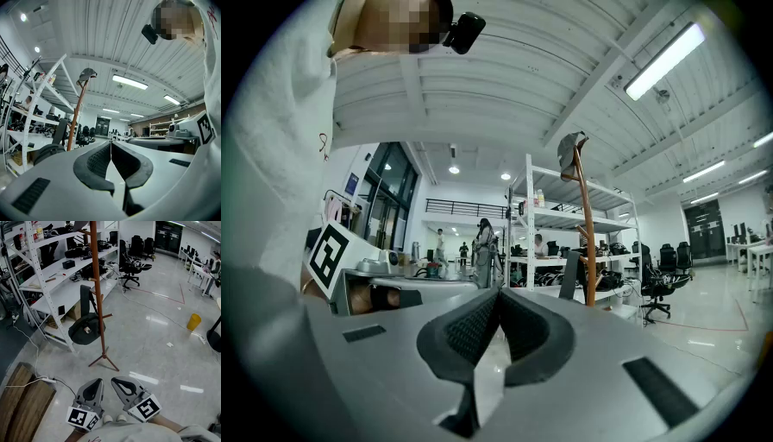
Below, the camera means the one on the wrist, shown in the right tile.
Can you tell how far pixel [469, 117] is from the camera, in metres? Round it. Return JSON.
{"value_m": 1.57}
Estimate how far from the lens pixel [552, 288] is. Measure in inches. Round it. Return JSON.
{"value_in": 57}
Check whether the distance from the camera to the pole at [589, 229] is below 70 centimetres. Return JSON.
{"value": true}
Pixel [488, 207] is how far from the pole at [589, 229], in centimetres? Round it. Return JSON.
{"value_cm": 582}
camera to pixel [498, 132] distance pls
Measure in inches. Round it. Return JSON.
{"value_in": 68}
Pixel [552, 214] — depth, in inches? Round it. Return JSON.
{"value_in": 42}
